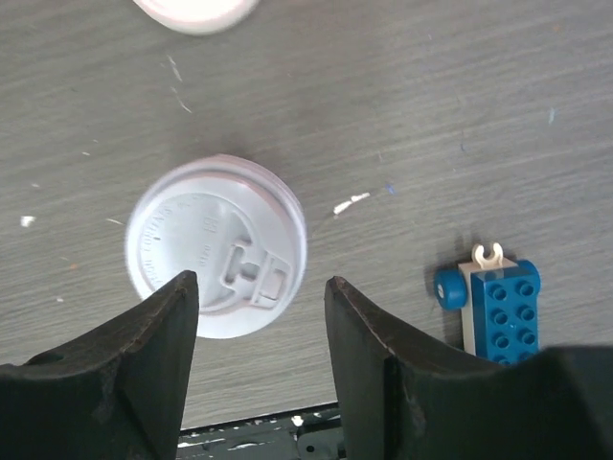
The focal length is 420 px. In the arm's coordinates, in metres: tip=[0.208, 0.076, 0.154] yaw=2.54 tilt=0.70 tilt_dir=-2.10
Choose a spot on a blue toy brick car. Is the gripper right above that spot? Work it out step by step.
Blue toy brick car: pixel (495, 300)
Where the gripper would land: (267, 259)
Error right in the image ~ 0.135 m
Error up in the image ~ -0.039 m
Image right, in the arm's axes = (cos(yaw), sin(yaw)) = (cos(2.54), sin(2.54)) = (-0.824, 0.566)
Image up, in the arm's axes = (-sin(yaw), cos(yaw)) = (-0.566, -0.824)
Move = error right * image right + error up * image up = 0.135 * (-0.824, 0.566) + (-0.039) * (-0.566, -0.824) = (-0.089, 0.109) m
New position = tip + move = (0.208, 0.076) + (-0.089, 0.109) = (0.119, 0.185) m
Length of the move = sqrt((-0.089)**2 + 0.109**2) = 0.141 m
Lined up (within 0.02 m)? 0.141 >= 0.02, so no
